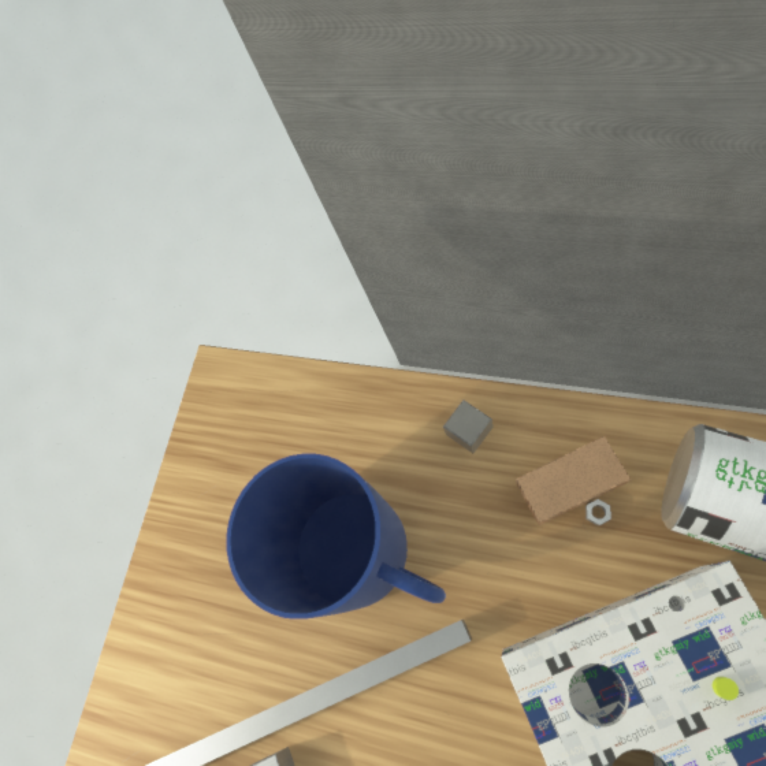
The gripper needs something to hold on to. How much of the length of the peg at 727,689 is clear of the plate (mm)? Approximately 8 mm
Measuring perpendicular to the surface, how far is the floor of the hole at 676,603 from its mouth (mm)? Approximately 10 mm
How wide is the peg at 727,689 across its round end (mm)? Approximately 11 mm
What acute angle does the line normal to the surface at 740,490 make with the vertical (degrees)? Approximately 12 degrees
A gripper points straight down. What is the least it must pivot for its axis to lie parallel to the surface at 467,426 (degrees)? Approximately 90 degrees
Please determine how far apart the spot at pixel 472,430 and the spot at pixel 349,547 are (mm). Approximately 133 mm
